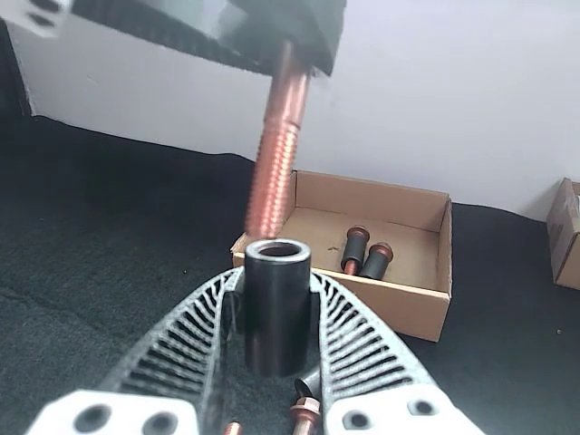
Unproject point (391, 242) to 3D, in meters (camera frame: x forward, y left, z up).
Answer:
(0.386, -0.098, -0.029)

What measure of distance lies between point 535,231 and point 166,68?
468 mm

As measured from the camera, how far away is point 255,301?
11.9cm

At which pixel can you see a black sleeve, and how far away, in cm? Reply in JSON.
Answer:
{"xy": [276, 304], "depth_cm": 11.7}

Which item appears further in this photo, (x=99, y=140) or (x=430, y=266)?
(x=99, y=140)

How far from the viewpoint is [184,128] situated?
56.8 cm

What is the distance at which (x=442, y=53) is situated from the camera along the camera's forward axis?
1.310 feet

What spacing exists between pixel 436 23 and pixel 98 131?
507 mm

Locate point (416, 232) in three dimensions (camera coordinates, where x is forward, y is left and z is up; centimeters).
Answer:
(39.9, -12.5, -2.1)

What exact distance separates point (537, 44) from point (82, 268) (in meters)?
0.445

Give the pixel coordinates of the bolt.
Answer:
[275, 155]

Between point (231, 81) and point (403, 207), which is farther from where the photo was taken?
point (231, 81)

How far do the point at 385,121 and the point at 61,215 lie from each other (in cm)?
36.0

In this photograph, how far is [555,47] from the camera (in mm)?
361

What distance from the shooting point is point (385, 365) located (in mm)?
91

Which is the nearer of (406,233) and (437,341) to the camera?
(437,341)

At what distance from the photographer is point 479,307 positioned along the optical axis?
12.40 inches

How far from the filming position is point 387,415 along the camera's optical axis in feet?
0.255

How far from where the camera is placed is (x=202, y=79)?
0.521 meters
